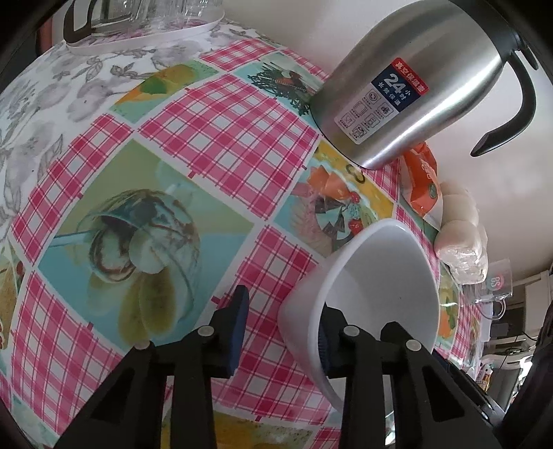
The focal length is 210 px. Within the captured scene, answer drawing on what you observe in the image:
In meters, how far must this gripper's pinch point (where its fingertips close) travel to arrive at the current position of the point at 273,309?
0.013

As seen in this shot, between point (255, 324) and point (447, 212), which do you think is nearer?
point (255, 324)

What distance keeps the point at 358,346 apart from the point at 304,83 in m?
0.283

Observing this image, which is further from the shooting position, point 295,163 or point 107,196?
point 295,163

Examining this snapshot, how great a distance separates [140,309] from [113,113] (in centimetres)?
15.4

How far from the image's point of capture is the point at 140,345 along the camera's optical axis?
62 mm

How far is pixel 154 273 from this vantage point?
108 mm

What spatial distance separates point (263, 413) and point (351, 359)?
95mm

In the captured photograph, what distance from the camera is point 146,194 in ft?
0.379

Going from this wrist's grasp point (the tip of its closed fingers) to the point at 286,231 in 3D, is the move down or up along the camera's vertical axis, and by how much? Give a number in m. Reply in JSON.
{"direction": "up", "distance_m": 0.039}

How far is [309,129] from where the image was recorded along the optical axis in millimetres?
194

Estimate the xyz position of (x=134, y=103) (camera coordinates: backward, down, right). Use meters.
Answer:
(-0.122, -0.113, -0.119)

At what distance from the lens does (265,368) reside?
0.393ft

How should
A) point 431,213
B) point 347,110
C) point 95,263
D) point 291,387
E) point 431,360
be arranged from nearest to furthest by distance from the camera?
point 431,360 → point 95,263 → point 291,387 → point 347,110 → point 431,213

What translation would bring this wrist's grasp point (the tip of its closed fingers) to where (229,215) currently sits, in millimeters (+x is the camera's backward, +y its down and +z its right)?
(-6, -49, -30)

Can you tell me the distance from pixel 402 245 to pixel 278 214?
89mm

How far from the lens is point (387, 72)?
0.115m

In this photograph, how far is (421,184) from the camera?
205 mm

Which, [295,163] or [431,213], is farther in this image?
[431,213]

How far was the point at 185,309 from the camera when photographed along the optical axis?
4.34 inches

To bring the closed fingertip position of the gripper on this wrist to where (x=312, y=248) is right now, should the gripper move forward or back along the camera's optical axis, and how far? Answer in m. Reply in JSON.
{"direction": "forward", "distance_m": 0.026}

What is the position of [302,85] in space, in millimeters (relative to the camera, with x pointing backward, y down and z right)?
(-216, -192, 34)

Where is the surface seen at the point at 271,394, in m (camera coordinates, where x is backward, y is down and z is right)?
(-0.115, 0.107, -0.003)

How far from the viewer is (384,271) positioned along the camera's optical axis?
13.7 centimetres

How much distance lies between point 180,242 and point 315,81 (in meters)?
0.274

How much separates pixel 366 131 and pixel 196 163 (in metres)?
0.155

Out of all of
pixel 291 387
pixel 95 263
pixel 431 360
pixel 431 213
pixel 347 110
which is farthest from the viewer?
pixel 431 213
